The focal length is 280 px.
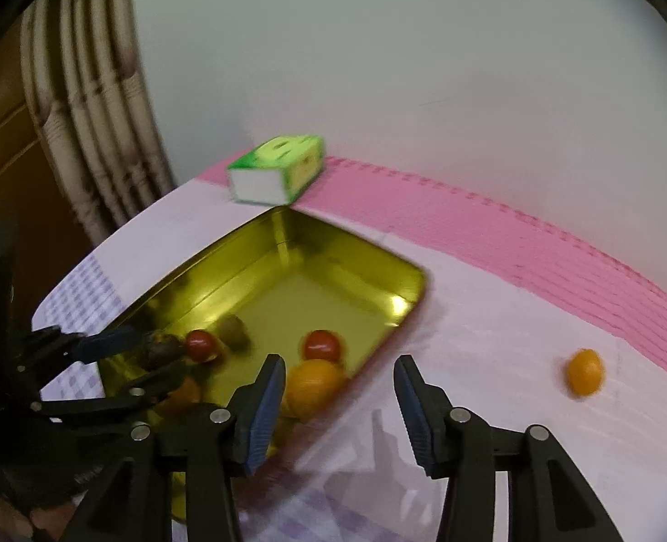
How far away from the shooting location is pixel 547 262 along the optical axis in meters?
0.264

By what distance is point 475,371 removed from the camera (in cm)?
18.8

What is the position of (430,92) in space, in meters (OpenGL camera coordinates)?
(0.131, 0.249, -0.316)

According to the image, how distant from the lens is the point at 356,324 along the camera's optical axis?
228 millimetres

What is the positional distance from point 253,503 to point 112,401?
0.356ft

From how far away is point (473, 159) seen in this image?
340 mm

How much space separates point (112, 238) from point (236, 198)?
25.0cm

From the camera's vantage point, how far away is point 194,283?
0.798ft

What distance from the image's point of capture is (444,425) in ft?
0.223

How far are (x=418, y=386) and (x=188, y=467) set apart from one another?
0.250 ft

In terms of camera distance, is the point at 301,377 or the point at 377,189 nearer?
the point at 301,377

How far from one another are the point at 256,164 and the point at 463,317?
30.7 cm

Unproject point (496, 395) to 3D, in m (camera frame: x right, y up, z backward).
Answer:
(0.123, -0.092, -0.170)

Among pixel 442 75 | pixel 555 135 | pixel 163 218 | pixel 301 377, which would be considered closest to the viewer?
pixel 301 377

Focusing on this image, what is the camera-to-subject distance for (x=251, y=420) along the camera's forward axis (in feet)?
0.235

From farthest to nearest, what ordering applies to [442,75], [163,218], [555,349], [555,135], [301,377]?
1. [163,218]
2. [442,75]
3. [555,135]
4. [555,349]
5. [301,377]

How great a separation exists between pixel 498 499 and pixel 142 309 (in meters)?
0.315

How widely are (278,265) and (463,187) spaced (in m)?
0.290

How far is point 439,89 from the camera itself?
30.5 cm

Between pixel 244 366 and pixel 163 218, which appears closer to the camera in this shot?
pixel 244 366

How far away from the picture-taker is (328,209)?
0.362 metres

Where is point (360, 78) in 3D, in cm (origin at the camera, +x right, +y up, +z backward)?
(3.9, 29.8, -35.8)
